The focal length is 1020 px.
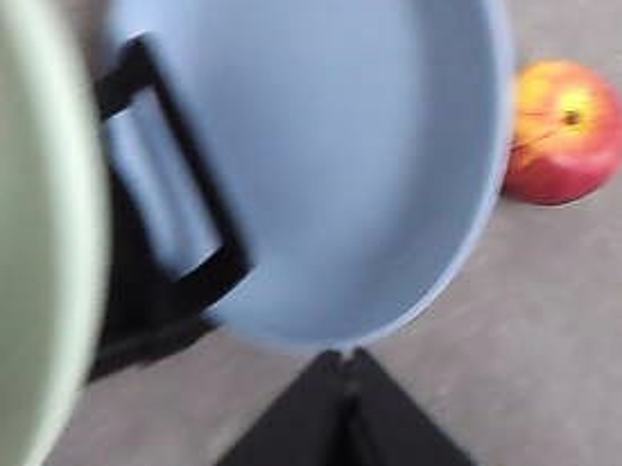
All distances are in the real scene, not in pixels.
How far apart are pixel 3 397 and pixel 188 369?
18.1cm

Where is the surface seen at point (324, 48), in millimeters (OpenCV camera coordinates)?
(5, -73, 400)

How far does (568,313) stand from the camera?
1.773 feet

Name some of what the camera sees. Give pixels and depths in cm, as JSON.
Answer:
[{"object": "blue plate", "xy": [326, 75], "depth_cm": 40.2}]

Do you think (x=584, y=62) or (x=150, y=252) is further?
(x=584, y=62)

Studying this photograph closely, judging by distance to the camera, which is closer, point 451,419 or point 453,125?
point 453,125

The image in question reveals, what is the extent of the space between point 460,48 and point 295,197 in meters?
0.097

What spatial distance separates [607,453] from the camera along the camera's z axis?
516 mm

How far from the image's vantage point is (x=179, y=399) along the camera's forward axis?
446 millimetres

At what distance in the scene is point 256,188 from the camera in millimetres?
428

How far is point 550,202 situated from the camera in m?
0.524

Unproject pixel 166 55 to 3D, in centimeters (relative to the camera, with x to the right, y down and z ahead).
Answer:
(-6.2, -7.6, 43.6)

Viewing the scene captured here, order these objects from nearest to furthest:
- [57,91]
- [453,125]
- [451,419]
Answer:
1. [57,91]
2. [453,125]
3. [451,419]

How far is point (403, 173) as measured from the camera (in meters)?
0.385

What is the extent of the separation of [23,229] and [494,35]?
0.557 feet

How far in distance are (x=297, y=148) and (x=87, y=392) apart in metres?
0.134

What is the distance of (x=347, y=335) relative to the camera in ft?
1.273

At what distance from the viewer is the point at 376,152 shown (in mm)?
393
